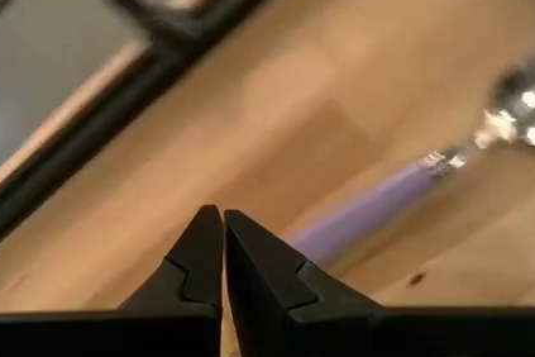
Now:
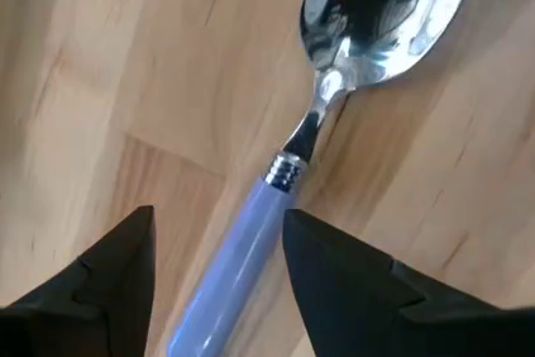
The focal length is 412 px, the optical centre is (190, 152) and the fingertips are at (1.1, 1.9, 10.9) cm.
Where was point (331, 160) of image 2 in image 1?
[469, 181]
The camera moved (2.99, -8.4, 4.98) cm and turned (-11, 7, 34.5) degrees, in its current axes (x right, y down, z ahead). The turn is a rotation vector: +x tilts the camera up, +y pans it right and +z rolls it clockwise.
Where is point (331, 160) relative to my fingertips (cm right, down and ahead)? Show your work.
Match in image 1: (469, 181)
Lens distortion: small
Corrected for the turn = (469, 181) rotated by (11, -7, -34.5) degrees = (359, -38)
Shift in y = -38 - 160 = -198 px
Pixels from centre = -38 - 152 = -190 px
Depth = (focal length * move down - pixels from centre * move ahead) / shift = (412 * (-8.4) - (-190) * 4.98) / (-198) = (-3460.8 - (-946.2)) / (-198) = -2514.6 / (-198) = 12.7 cm
Right of the camera = (x - centre x) * depth / focal length = (331 - 190) * 12.7 / 412 = 4.3 cm
Down from the camera = (y - centre y) * depth / focal length = (160 - 152) * 12.7 / 412 = 0.2 cm
Offset = (right, down, depth) - fingertips = (4.3, 0.2, 12.7) - (1.1, 1.9, 10.9) = (3.2, -1.7, 1.8) cm
Between the fingers? no
